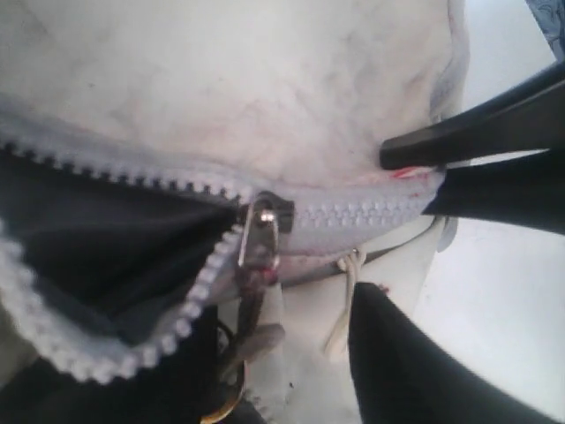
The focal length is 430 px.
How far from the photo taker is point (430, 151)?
124mm

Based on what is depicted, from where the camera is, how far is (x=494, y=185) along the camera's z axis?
119mm

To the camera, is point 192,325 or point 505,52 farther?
point 505,52

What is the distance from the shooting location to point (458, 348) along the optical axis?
0.277 meters

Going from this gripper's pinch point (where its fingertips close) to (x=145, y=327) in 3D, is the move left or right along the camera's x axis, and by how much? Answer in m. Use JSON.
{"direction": "left", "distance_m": 0.029}

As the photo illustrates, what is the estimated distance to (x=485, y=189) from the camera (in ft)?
0.396

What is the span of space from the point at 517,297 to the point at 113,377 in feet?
1.158

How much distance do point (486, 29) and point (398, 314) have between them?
48.1 cm

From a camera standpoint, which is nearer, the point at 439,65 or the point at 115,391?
the point at 115,391

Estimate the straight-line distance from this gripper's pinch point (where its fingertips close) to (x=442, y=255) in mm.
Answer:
208

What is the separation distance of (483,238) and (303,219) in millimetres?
279

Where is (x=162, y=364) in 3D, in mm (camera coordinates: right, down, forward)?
(-20, 29, 75)

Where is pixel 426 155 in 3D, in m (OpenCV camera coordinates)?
(0.042, -0.011, 0.125)

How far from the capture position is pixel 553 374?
34.9 centimetres

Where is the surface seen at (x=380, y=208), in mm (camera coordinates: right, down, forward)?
(26, 4, 113)

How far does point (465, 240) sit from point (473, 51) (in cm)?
22.0

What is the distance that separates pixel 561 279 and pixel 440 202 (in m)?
0.365

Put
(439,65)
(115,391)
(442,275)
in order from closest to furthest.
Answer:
(115,391) → (439,65) → (442,275)

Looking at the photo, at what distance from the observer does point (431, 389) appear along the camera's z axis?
7.0 centimetres

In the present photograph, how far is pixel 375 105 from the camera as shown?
0.518ft

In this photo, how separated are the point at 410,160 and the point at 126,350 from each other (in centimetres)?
9.1

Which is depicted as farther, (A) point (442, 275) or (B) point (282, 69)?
(A) point (442, 275)

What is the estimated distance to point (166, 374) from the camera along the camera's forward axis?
0.236 ft

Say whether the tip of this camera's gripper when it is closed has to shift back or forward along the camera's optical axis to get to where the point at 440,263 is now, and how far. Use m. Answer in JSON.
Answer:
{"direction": "forward", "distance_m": 0.172}

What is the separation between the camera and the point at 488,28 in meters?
0.487

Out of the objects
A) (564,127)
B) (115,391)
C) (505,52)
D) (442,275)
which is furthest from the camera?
(505,52)

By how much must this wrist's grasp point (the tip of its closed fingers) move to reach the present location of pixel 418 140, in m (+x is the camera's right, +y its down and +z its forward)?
(0.038, -0.047, 0.008)
